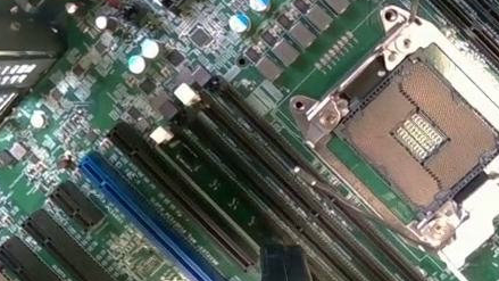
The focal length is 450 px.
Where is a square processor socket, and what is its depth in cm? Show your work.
Pixel: (414, 129)
Edge pixels: (375, 90), (467, 182)
Size in pixels = √((467 - 375)² + (182 - 90)²) = 130 px
Physical size ≈ 5.8 cm
Distance = focal length · physical size / size in pixels = 450 · 5.8 / 130 = 20.1 cm
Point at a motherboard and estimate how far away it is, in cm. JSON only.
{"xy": [263, 97], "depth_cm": 20.6}
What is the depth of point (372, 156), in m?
0.202
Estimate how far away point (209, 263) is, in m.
0.214
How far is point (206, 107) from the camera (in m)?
0.202
